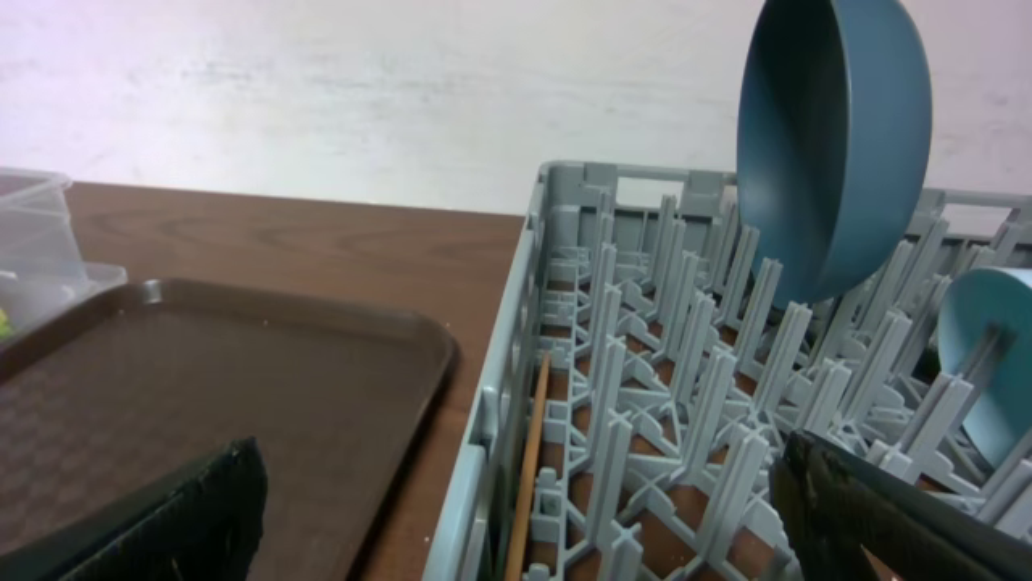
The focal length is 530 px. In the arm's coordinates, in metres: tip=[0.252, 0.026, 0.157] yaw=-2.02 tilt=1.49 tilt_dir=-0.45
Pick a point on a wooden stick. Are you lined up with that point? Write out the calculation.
Wooden stick: at (528, 468)
Going straight down, the gripper lands: below the image
Offset right in the image ≈ 0.009 m
Offset up in the image ≈ 0.129 m
Image right, in the arm's axes = (cos(yaw), sin(yaw)) = (cos(-2.02), sin(-2.02)) = (-0.434, -0.901)
Image up, in the arm's axes = (-sin(yaw), cos(yaw)) = (0.901, -0.434)
Move = offset right × image right + offset up × image up = 0.009 × (-0.434, -0.901) + 0.129 × (0.901, -0.434) = (0.112, -0.064) m
New position = tip + move = (0.252, 0.026) + (0.112, -0.064) = (0.364, -0.038) m
Distance to move = √(0.112² + (-0.064)²) = 0.129 m
Lined up (within 0.02 m)? 0.129 ≥ 0.02, so no
